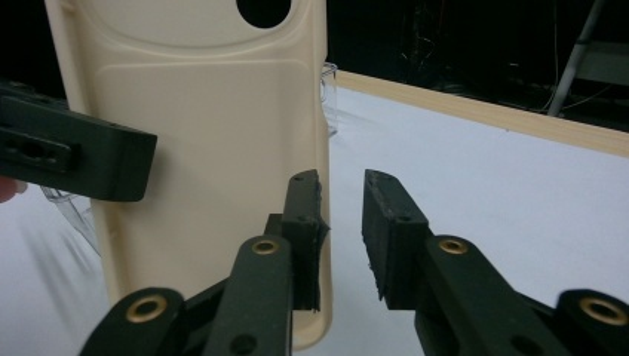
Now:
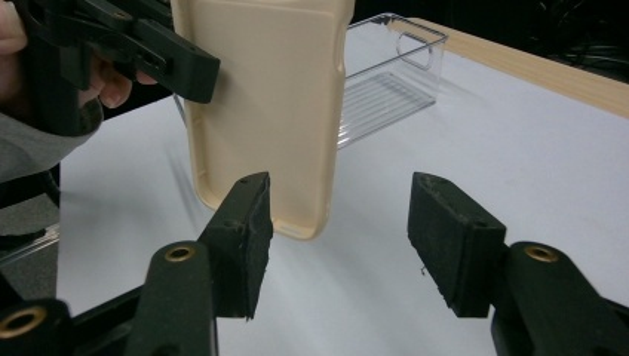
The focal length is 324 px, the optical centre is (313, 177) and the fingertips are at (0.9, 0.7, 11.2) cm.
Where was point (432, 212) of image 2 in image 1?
[373, 208]
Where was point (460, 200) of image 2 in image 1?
[396, 196]
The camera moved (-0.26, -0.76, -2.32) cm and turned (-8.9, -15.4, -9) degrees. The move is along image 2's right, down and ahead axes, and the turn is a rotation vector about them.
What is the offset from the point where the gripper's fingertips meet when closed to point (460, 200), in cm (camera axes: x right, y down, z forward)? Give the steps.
In image 1: (396, 196)
Lens distortion: small
Without the rotation = (396, 196) rotated by (8.9, 15.4, 9) degrees = (498, 166)
Disparity in x = 498 − 460 = 38 px
Pixels from centre = 498 − 313 = 185 px
Depth = (focal length × move right − pixels from centre × move ahead) ÷ disparity = (324 × (-0.26) − 185 × (-2.32)) ÷ 38 = (-84.24 − (-429.2)) ÷ 38 = 344.96 ÷ 38 = 9.1 cm
Right of the camera = (x − centre x) × depth ÷ focal length = (460 − 313) × 9.1 ÷ 324 = 4.1 cm
Down from the camera = (y − centre y) × depth ÷ focal length = (200 − 177) × 9.1 ÷ 324 = 0.6 cm
From the fingertips = (right, down, depth) − fingertips = (4.1, 0.6, 9.1) − (0.9, 0.7, 11.2) = (3.2, -0.1, -2.1) cm
Would the fingertips close on that exact spot? maybe
